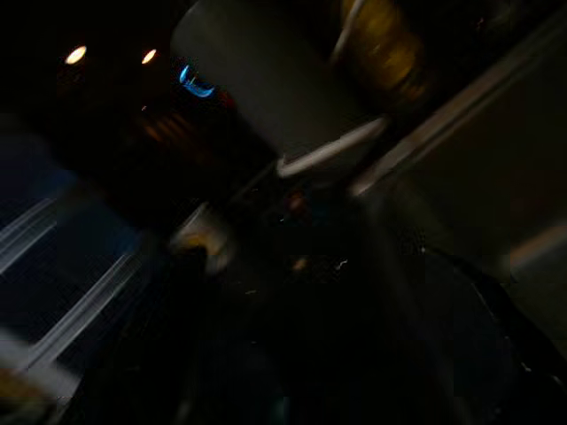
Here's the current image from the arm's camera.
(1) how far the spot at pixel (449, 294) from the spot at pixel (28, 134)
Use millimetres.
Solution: 526 mm
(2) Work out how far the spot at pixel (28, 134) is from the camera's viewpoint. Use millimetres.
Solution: 451 mm
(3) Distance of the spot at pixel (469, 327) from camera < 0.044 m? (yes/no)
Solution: No
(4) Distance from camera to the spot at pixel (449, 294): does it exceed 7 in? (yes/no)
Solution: No
